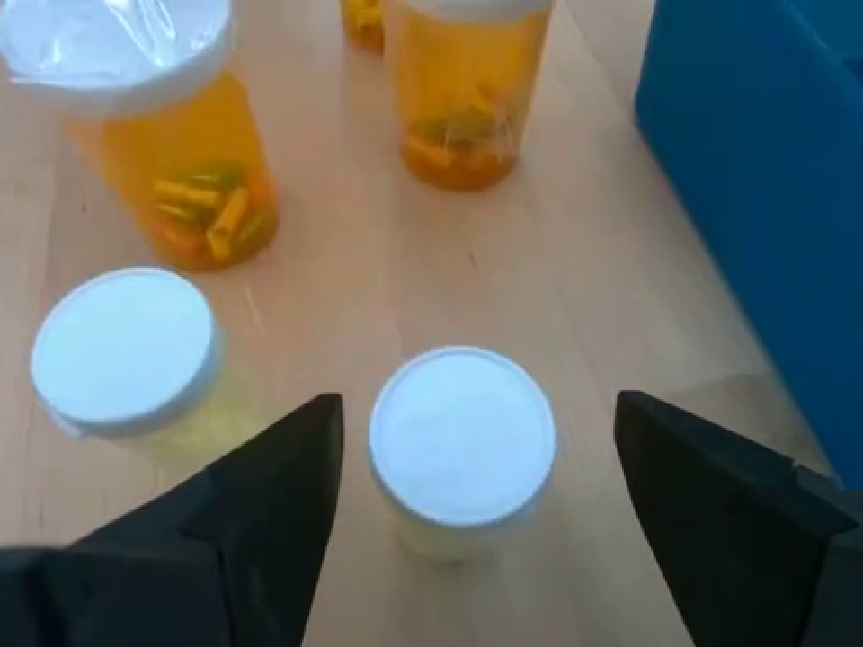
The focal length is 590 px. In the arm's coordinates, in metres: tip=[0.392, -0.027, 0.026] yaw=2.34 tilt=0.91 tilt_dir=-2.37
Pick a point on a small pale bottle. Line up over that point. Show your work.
Small pale bottle: pixel (461, 441)
Spot straight below the gripper: (493, 424)
Offset right in the picture ≈ -0.008 m
Offset up in the picture ≈ -0.012 m
Picture right, in the arm's axes = (cos(yaw), sin(yaw)) = (cos(2.34), sin(2.34)) = (-0.696, 0.718)
Picture up, in the arm's axes = (-sin(yaw), cos(yaw)) = (-0.718, -0.696)
Move = offset right × picture right + offset up × picture up = -0.008 × (-0.696, 0.718) + (-0.012) × (-0.718, -0.696) = (0.014, 0.003) m
Goal = tip + move = (0.392, -0.027) + (0.014, 0.003) = (0.406, -0.024) m
Length of the move = √(0.014² + 0.003²) = 0.014 m
Lined up before the move (within 0.02 m)? 0.014 < 0.02, so yes
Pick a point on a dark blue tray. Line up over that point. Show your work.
Dark blue tray: pixel (799, 198)
Spot straight below the gripper: (493, 424)
Offset right in the picture ≈ 0.072 m
Offset up in the picture ≈ 0.053 m
Picture right, in the arm's axes = (cos(yaw), sin(yaw)) = (cos(2.34), sin(2.34)) = (-0.696, 0.718)
Picture up, in the arm's axes = (-sin(yaw), cos(yaw)) = (-0.718, -0.696)
Move = offset right × picture right + offset up × picture up = 0.072 × (-0.696, 0.718) + 0.053 × (-0.718, -0.696) = (-0.088, 0.015) m
Goal = tip + move = (0.392, -0.027) + (-0.088, 0.015) = (0.304, -0.012) m
Length of the move = √((-0.088)² + 0.015²) = 0.089 m
Lined up before the move (within 0.02 m)? 0.089 ≥ 0.02, so no
